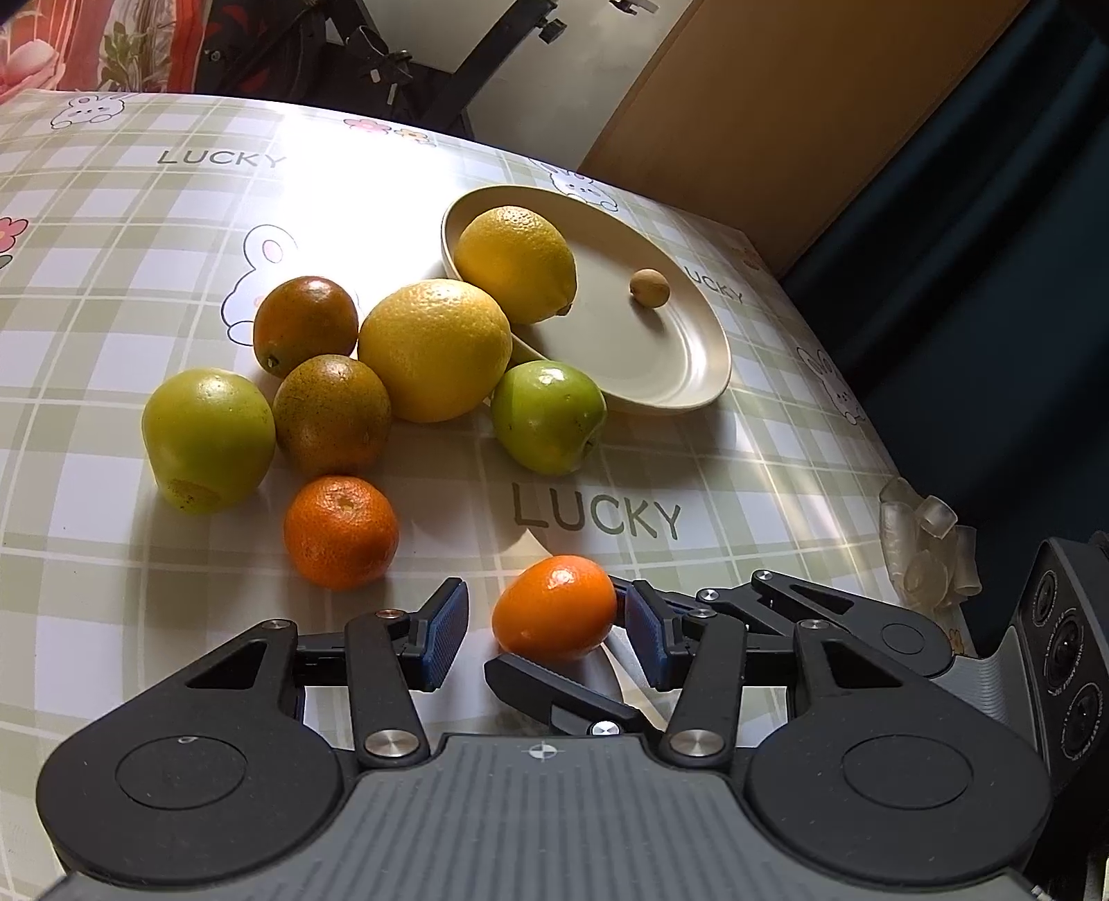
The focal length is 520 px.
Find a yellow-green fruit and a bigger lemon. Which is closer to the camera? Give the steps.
Yellow-green fruit: at (209, 442), depth ≈ 12.5 cm
Bigger lemon: at (437, 342), depth ≈ 17.3 cm
Compare the depths: 12.5 < 17.3
Closer to the camera: yellow-green fruit
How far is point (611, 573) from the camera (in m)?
0.212
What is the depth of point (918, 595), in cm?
30.6
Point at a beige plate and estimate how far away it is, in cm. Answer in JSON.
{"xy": [667, 357], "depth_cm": 31.1}
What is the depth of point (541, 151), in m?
1.139
